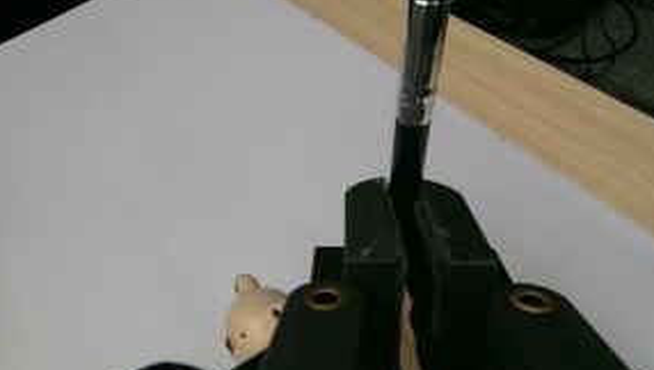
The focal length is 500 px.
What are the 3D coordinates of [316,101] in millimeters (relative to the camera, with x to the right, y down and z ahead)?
(-7, -60, 358)

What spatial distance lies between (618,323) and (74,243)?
31.2 cm

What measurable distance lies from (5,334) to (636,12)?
1.624m

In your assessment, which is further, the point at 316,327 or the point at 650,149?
the point at 650,149

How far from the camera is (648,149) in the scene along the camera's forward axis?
31.2 cm

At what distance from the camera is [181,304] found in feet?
0.914

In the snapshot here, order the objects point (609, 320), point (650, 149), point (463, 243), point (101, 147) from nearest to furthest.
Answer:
point (463, 243) → point (609, 320) → point (650, 149) → point (101, 147)

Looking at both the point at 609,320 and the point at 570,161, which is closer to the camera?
the point at 609,320

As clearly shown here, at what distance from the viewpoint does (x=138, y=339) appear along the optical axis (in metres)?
0.271

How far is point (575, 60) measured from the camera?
1307mm

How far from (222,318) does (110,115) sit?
0.672ft

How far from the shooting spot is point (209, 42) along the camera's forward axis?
42.3 centimetres

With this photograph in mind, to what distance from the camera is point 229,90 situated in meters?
0.382

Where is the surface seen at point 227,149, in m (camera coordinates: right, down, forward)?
(-0.068, -0.024, 0.344)

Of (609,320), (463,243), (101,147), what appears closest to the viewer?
(463,243)

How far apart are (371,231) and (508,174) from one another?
0.233 metres

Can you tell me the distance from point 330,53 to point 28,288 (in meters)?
0.259

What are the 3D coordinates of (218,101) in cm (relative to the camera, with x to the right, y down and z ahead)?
(-8.1, -6.3, 37.6)

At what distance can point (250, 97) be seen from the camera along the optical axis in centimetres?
37.3

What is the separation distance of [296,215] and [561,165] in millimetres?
174

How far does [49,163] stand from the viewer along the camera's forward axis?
36.9 cm

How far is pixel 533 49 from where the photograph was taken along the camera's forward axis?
1.356m

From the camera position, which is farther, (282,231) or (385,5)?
(385,5)
